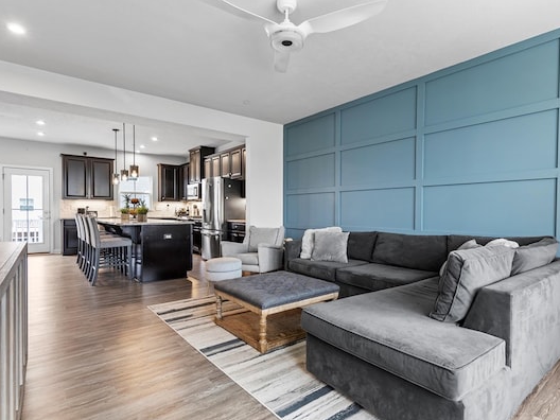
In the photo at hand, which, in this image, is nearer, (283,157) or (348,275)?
(348,275)

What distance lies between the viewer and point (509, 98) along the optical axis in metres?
3.16

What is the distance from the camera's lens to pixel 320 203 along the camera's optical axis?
5456 millimetres

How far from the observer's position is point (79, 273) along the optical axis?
586 centimetres

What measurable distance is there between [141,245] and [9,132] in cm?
478

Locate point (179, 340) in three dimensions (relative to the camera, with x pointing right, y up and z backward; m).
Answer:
(-0.85, -1.13, -2.85)

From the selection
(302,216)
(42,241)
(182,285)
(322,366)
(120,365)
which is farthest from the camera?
(42,241)

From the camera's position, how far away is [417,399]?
1543mm

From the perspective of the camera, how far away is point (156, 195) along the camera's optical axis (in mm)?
9863

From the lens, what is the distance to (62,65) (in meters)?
3.82

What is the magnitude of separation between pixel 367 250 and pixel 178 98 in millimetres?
3494

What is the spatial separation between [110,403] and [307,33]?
2.79 metres

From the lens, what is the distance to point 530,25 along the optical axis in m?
2.77

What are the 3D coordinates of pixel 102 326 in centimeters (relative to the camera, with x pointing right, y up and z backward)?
(-171, -112, -325)

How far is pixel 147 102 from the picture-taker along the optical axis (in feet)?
15.5

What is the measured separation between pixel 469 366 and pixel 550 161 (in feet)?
8.45

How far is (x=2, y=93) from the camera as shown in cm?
386

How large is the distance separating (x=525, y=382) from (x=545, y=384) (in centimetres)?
48

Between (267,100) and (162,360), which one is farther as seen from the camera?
(267,100)

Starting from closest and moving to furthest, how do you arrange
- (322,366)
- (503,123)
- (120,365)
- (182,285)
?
1. (322,366)
2. (120,365)
3. (503,123)
4. (182,285)

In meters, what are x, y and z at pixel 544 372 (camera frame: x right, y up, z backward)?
(1.72, -1.06, -1.99)

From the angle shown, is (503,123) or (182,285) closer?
(503,123)

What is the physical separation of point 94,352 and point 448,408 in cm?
257
